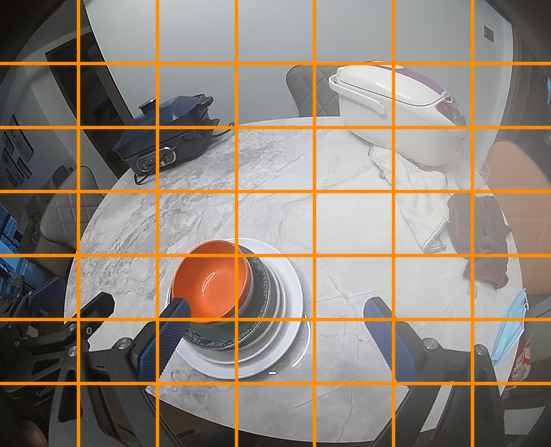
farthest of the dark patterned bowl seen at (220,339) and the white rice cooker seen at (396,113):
The white rice cooker
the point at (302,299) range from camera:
27.4 centimetres
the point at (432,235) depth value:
27.9 centimetres
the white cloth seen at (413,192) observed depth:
32.7 centimetres
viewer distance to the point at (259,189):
44.2 centimetres
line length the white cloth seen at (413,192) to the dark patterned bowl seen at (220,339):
39.6 centimetres
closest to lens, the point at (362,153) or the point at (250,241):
The point at (250,241)
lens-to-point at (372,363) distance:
22.6 centimetres
